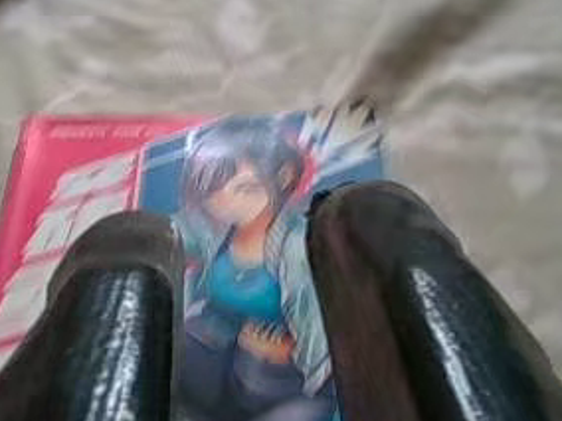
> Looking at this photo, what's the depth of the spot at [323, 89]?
Around 30.7 centimetres
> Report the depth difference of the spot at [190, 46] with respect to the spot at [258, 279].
Around 8.3 centimetres
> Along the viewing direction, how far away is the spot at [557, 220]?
Around 27.2 centimetres
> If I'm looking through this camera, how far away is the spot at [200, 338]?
Around 22.4 centimetres
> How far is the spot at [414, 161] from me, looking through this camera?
Around 28.5 centimetres
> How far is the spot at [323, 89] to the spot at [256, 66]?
Around 2.9 centimetres
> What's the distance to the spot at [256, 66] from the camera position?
Around 31.5 centimetres
